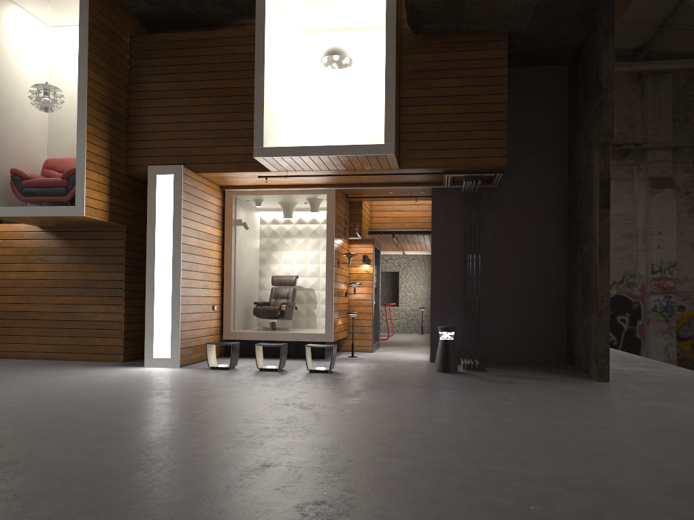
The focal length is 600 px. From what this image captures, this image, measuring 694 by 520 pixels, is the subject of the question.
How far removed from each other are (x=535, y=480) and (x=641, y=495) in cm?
57

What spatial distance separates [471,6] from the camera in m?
8.37

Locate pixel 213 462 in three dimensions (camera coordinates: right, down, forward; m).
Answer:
(-0.86, 1.31, 3.83)

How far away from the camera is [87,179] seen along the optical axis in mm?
8801

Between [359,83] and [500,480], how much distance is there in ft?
26.1

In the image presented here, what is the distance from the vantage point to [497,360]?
1018 cm

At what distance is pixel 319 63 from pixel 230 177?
2453mm

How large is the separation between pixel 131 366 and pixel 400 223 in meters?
6.77

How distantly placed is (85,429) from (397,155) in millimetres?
5906

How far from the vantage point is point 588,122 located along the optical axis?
8.83m

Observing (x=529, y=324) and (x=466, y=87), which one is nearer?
(x=466, y=87)

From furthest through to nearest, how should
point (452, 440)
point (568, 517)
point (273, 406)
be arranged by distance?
point (273, 406) → point (452, 440) → point (568, 517)

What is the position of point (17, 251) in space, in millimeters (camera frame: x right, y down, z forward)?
(-5522, -135, 10113)

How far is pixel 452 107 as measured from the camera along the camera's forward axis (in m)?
9.17

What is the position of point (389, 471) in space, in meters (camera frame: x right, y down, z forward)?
(0.26, 1.31, 3.68)

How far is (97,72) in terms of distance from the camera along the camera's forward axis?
29.9ft

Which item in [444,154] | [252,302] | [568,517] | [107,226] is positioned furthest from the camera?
[252,302]

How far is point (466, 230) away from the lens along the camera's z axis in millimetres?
9753

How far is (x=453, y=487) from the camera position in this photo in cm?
338

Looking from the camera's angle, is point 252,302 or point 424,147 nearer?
point 424,147

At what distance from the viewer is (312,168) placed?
926 cm

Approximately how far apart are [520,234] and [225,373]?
5.40 meters

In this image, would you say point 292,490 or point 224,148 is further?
point 224,148
